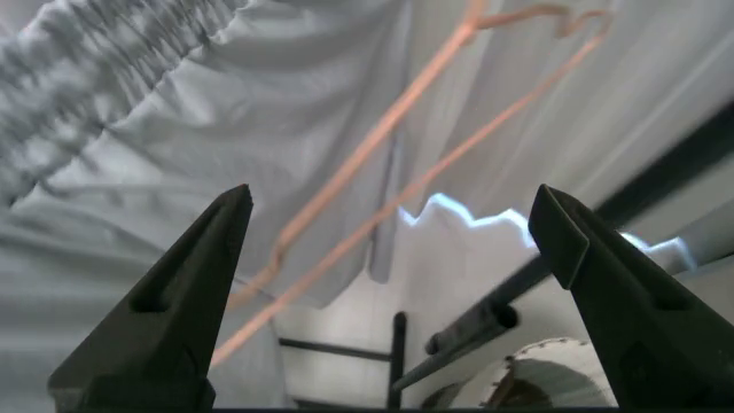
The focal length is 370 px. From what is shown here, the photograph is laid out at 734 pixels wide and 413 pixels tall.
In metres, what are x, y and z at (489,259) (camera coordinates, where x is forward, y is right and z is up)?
(1.206, 0.407, -0.180)

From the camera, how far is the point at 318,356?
999 millimetres

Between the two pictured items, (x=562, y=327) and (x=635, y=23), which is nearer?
(x=635, y=23)

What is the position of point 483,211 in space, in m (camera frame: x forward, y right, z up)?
(1.259, 0.405, -0.024)

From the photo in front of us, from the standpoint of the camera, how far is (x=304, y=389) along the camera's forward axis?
95.6cm

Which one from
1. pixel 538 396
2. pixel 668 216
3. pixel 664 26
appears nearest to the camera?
pixel 664 26

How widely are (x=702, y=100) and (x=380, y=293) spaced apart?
0.892 metres

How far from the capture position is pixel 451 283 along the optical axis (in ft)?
3.783

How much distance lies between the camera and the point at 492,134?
96.7cm

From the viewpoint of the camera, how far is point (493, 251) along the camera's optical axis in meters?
1.221

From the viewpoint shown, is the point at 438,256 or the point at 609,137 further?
the point at 438,256

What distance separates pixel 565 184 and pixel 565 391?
55.8 cm

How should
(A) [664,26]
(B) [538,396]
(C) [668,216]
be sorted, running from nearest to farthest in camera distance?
1. (A) [664,26]
2. (B) [538,396]
3. (C) [668,216]

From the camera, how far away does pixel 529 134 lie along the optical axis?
94.1 cm

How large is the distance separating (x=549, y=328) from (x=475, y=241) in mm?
340

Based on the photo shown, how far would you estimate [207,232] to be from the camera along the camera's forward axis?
121 millimetres

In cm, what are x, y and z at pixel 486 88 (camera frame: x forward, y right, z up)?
(85.0, 28.2, 26.5)

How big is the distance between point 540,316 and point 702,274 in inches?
19.12

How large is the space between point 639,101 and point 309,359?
3.296 ft

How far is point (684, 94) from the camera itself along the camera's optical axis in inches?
30.32

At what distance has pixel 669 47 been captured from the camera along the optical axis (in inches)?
27.42

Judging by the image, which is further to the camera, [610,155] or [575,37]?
[610,155]

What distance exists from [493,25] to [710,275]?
39.23 inches
